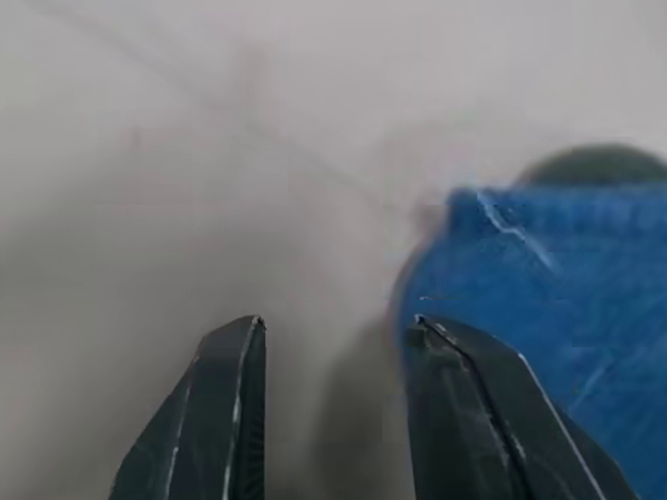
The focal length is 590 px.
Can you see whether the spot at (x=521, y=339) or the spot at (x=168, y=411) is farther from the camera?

spot at (x=521, y=339)

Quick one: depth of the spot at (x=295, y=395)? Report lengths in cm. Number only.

9.7

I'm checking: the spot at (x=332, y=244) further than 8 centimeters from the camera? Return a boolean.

true

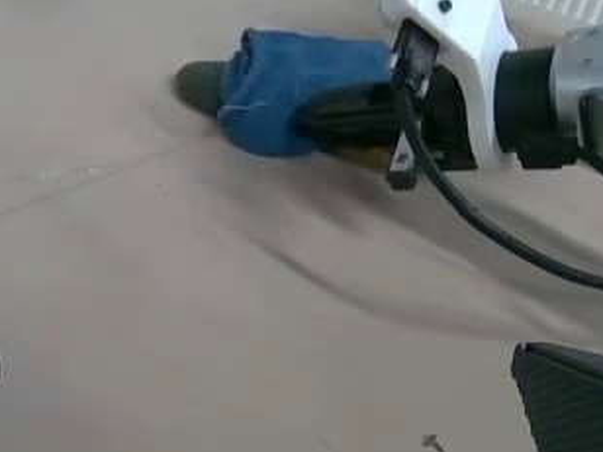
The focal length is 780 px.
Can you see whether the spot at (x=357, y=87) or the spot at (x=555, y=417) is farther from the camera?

spot at (x=357, y=87)

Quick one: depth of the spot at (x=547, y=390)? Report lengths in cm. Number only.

10.1

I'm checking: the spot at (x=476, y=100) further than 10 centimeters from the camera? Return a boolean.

true

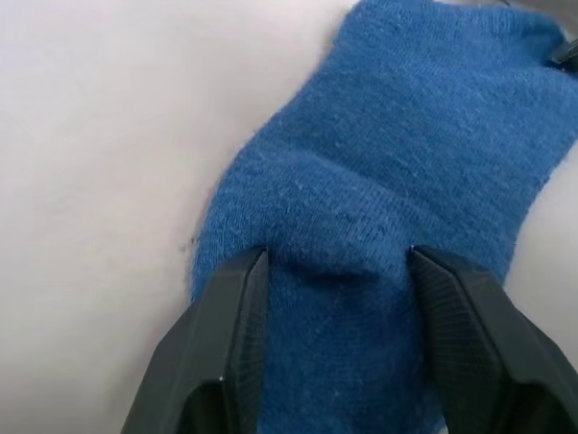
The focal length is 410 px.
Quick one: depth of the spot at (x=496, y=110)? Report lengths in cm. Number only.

13.2

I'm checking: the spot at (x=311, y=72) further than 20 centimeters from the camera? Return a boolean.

false

